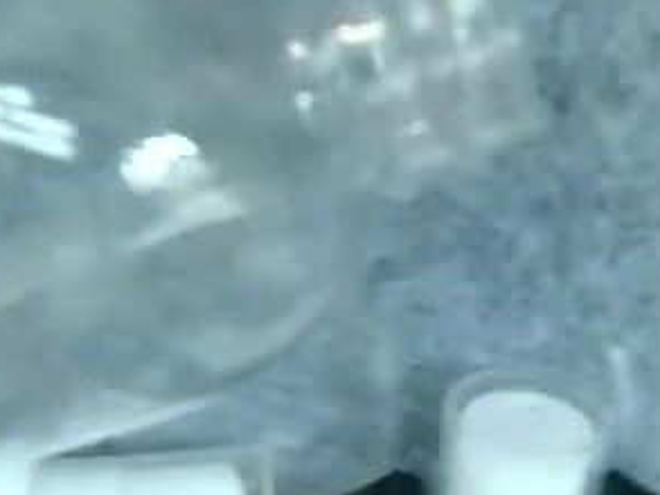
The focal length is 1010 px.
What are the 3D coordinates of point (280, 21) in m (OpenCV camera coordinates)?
(-0.004, -0.021, 0.101)

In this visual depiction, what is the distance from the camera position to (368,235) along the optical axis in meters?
0.11

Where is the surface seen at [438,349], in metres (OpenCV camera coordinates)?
(0.012, 0.011, 0.112)

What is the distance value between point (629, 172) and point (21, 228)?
0.211 ft

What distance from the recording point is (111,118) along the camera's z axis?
0.11 metres

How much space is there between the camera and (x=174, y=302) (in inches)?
4.55

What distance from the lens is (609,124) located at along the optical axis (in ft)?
0.32

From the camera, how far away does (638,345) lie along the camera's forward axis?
107mm

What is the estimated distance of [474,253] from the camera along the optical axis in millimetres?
106

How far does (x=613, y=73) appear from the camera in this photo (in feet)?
0.32

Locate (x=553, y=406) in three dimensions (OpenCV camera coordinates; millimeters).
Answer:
(24, 17, 107)

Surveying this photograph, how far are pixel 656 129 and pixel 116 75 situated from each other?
5.3cm

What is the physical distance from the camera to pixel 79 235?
11.4 centimetres

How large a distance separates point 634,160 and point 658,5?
15 millimetres

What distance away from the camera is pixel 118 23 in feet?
0.34

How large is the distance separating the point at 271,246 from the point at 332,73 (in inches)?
0.79
